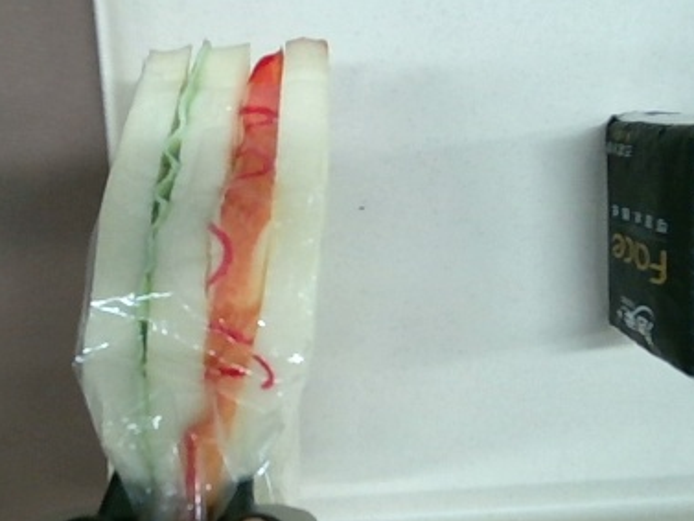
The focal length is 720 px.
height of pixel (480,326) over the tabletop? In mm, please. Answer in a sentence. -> Relative to the tabletop, the height of pixel (480,326) is 0 mm.
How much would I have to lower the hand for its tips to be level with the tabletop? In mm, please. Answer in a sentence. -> The fingertips are 96 mm off the tabletop.
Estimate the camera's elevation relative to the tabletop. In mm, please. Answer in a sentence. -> The camera is 245 mm above the tabletop.
